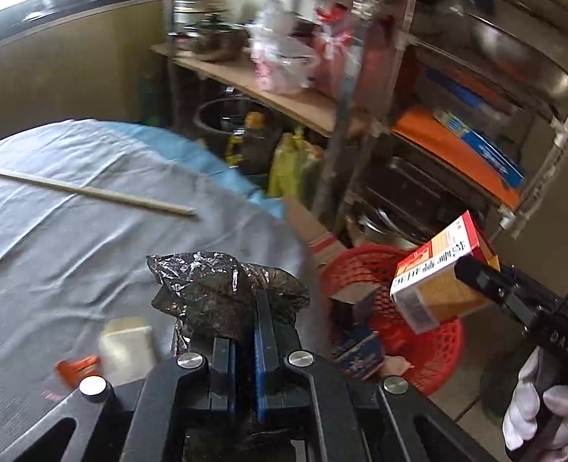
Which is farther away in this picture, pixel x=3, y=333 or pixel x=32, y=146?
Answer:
pixel x=32, y=146
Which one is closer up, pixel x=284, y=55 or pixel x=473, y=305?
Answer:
pixel x=473, y=305
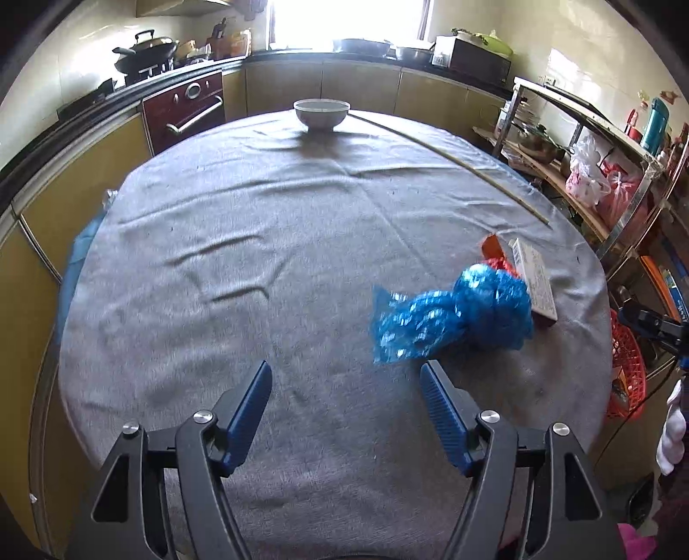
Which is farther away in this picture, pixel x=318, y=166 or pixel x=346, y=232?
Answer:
pixel x=318, y=166
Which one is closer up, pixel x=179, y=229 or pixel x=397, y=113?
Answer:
pixel x=179, y=229
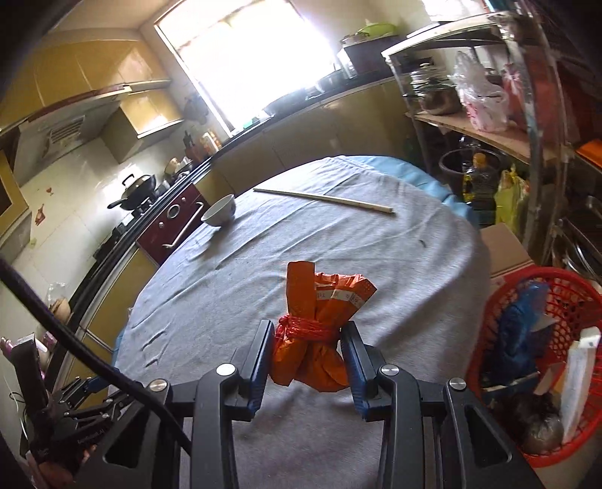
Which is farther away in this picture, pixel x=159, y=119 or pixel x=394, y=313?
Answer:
pixel x=159, y=119
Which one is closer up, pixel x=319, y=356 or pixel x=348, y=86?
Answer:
pixel x=319, y=356
